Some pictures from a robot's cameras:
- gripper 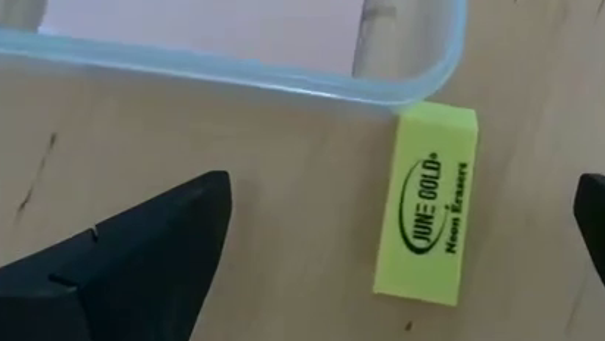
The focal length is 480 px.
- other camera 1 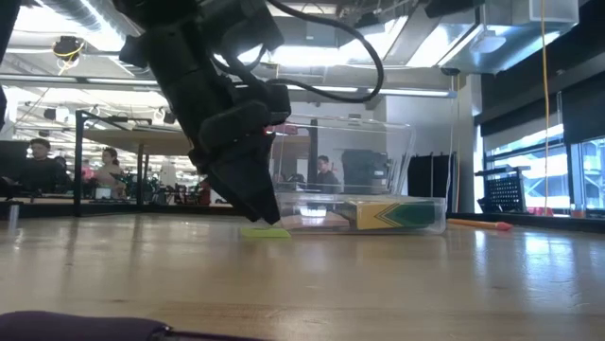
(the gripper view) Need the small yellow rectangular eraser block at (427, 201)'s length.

That's around 1.9 in.

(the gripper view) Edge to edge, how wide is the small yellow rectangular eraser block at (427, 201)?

Just about 0.8 in.

